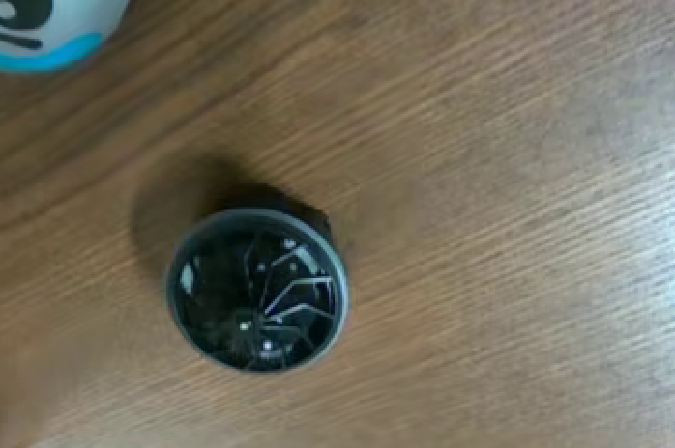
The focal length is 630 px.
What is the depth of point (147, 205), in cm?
19.6
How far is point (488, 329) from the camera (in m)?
0.200
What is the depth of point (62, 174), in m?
0.194
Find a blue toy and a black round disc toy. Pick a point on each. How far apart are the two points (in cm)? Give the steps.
Blue toy: pixel (12, 0), depth ≈ 12.2 cm
Black round disc toy: pixel (256, 284), depth ≈ 17.4 cm
Gap across the image ≈ 7.1 cm
Depth gap = 17.4 - 12.2 = 5.2 cm
Total distance = √(gap across the image² + depth gap²) = √(7.1² + 5.2²) = 8.8 cm
